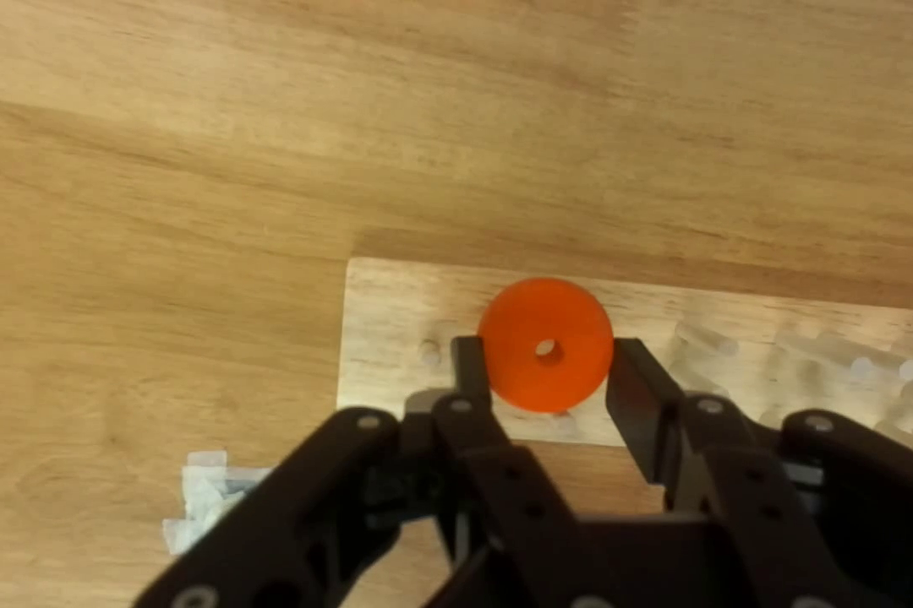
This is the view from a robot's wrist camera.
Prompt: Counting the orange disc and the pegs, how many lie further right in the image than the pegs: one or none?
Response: none

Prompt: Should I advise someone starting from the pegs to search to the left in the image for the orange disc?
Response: yes

